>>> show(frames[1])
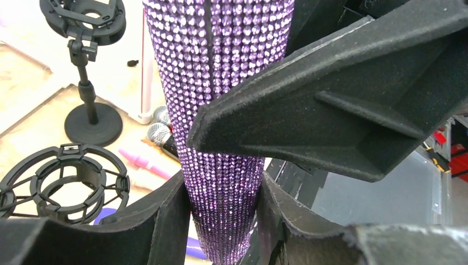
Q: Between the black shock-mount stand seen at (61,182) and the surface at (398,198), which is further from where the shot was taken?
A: Comparing the surface at (398,198) with the black shock-mount stand seen at (61,182), the object at greater depth is the surface at (398,198).
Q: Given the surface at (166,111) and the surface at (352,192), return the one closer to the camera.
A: In this photo, of the surface at (166,111) and the surface at (352,192), the one closer to the camera is the surface at (166,111).
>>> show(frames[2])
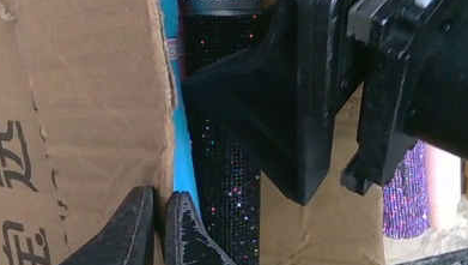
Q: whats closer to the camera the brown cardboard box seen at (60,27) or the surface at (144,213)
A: Comparing how far the brown cardboard box seen at (60,27) and the surface at (144,213) are from the camera, the nearer is the surface at (144,213).
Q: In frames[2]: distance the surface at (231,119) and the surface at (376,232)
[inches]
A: The segment joining the surface at (231,119) and the surface at (376,232) has a length of 3.7 inches.
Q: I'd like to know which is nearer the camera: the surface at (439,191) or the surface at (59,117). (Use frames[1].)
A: Between the surface at (439,191) and the surface at (59,117), the one more in the foreground is the surface at (59,117).
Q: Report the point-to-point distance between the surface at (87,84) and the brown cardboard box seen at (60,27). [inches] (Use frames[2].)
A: The vector from the surface at (87,84) to the brown cardboard box seen at (60,27) has a length of 0.8 inches.
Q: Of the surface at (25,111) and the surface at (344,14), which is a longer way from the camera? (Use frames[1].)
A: When the surface at (25,111) and the surface at (344,14) are compared by camera distance, the farther is the surface at (25,111).
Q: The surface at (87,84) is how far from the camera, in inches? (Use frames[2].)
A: The surface at (87,84) is at a depth of 5.9 inches.
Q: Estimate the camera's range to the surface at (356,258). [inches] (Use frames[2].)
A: From the lens, the surface at (356,258) is about 10.5 inches away.
